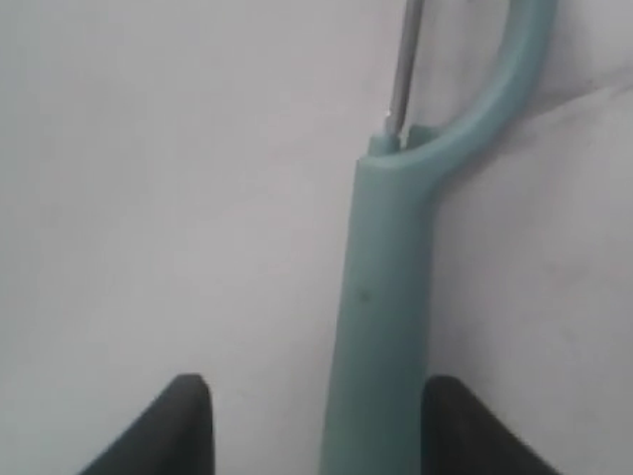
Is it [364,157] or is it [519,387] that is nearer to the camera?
[364,157]

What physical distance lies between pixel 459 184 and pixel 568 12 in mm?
40

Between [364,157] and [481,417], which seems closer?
[481,417]

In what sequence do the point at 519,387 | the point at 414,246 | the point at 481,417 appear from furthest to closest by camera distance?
the point at 519,387, the point at 414,246, the point at 481,417

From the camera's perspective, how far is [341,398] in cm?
14.5

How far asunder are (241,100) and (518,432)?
0.324ft

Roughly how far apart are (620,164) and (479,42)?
4.0 cm

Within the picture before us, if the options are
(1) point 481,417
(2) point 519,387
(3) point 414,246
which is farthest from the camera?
(2) point 519,387

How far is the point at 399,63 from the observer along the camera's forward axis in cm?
14.6

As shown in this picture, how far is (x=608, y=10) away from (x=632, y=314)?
66 millimetres

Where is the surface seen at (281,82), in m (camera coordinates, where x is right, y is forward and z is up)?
(-0.007, 0.147, 0.033)

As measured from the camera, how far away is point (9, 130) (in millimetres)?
150

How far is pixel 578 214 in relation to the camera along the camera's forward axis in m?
0.154

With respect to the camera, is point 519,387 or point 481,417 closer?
point 481,417

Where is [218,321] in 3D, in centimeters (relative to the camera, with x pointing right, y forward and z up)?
(-2.2, 15.9, -1.9)

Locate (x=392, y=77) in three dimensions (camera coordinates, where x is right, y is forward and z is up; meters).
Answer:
(0.016, 0.147, 0.033)

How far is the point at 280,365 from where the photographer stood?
161 millimetres

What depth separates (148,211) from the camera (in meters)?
0.154

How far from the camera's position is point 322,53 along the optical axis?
0.146m

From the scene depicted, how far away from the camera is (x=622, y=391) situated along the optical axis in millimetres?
163

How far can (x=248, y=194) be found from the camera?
0.501ft

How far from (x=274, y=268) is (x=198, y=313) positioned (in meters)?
0.020
